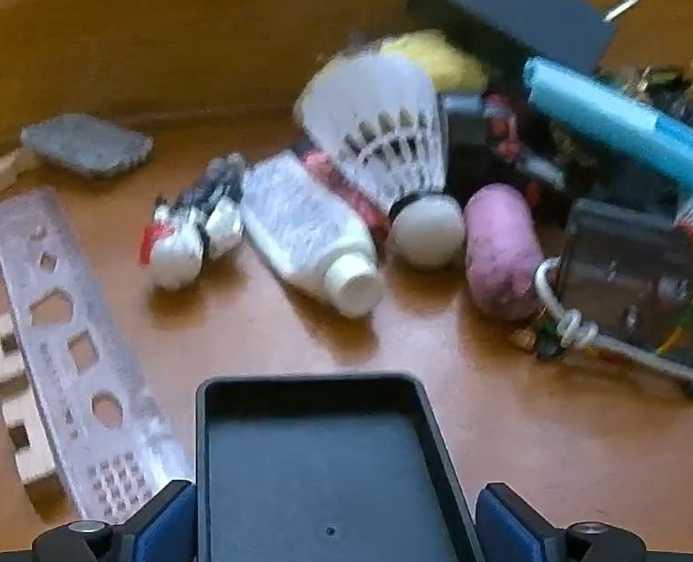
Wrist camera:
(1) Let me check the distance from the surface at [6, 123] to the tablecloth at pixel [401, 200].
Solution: I can't see the tablecloth here.
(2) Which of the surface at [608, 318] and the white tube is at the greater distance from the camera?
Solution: My answer is the white tube.
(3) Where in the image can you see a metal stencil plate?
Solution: [75, 338]
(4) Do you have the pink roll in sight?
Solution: yes
